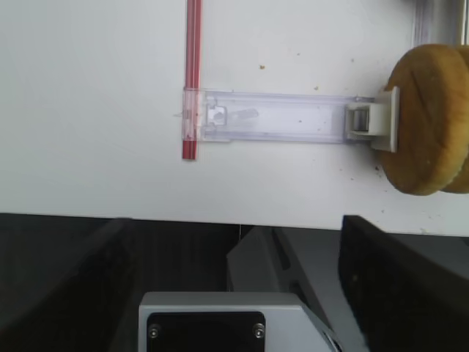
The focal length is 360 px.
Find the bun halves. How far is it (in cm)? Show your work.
Location: (428, 121)
Opposite edges: (423, 45), (423, 195)
Size in the image = 195 - 45 = 150 px
Physical size ≈ 8.5 cm
Depth = focal length × physical size / size in the image = 360 × 8.5 / 150 = 20.4 cm
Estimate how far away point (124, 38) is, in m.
0.264
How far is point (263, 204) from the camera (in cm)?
27.5
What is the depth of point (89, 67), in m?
0.266
